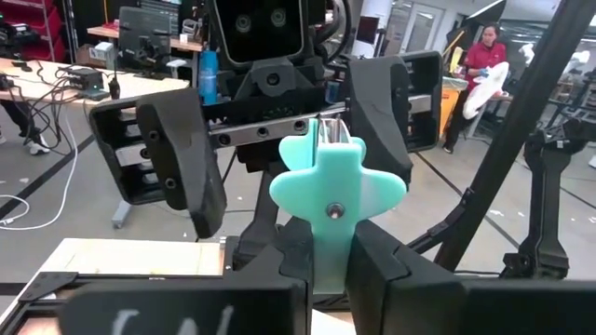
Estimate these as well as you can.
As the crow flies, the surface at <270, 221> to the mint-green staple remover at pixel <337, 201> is 0.45 m.
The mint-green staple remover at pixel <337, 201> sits 0.08 m from the camera.
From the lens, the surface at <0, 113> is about 2.81 m away.
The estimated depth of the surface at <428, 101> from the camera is 0.17 m.
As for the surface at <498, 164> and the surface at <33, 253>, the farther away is the surface at <33, 253>.
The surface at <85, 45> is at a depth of 3.99 m.
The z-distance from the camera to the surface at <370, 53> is 4.03 m.
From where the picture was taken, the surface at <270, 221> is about 0.52 m away.
